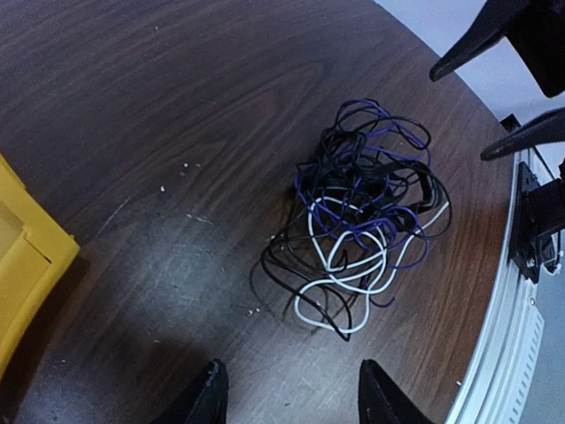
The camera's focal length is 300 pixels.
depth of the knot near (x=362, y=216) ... 18.7cm
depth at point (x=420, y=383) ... 18.6cm
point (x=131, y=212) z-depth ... 15.7cm
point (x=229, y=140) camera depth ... 19.6cm
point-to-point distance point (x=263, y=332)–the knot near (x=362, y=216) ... 9.4cm
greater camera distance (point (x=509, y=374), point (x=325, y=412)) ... Point (x=509, y=374)
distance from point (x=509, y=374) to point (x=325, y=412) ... 22.0cm
